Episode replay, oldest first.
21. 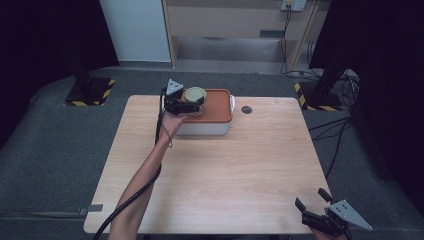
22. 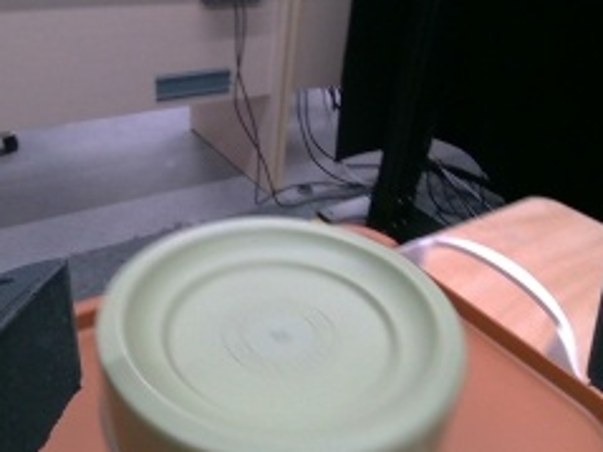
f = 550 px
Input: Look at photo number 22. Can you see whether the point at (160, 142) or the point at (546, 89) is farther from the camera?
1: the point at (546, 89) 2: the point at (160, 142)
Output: 2: the point at (160, 142)
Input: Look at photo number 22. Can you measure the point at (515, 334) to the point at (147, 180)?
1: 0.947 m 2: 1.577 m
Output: 2: 1.577 m
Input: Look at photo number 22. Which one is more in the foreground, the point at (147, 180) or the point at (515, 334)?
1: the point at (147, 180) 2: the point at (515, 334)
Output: 2: the point at (515, 334)
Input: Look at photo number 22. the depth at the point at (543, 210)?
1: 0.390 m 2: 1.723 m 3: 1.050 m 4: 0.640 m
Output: 4: 0.640 m
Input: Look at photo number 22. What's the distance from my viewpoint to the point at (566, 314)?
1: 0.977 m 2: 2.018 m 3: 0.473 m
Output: 3: 0.473 m
